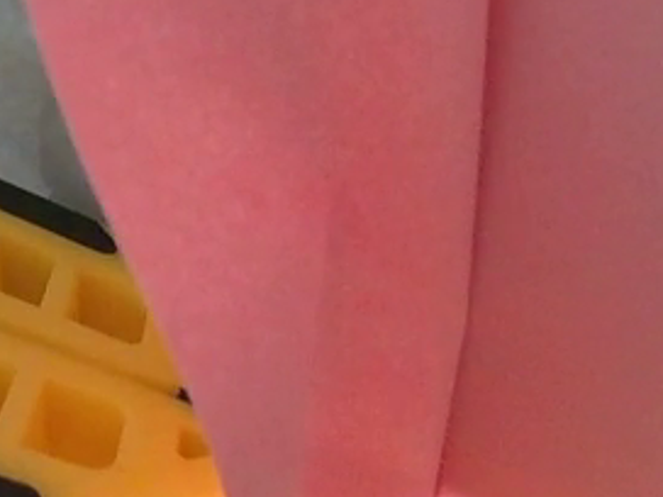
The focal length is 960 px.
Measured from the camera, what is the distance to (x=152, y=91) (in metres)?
0.072

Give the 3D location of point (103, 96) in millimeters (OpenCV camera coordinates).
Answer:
(-17, -11, 71)

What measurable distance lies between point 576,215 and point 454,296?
15 mm

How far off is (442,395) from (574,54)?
0.036m

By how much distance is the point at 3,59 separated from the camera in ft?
0.465

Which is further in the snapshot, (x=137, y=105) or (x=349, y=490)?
(x=349, y=490)

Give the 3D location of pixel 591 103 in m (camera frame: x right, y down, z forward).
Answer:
(0.021, -0.012, 0.080)

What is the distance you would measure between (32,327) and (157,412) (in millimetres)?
17

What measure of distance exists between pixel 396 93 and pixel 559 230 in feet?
0.063

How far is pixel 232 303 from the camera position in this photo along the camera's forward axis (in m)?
0.078

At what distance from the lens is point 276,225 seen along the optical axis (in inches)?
3.07

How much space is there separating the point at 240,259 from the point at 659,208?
0.034 metres

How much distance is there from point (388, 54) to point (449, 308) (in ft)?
0.087

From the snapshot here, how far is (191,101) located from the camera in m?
0.073

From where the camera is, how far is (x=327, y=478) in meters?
0.091

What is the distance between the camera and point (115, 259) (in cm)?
12.4

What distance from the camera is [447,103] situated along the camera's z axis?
0.271 feet

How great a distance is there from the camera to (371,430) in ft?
0.304

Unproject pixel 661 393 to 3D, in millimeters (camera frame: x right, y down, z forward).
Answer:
(28, 13, 84)
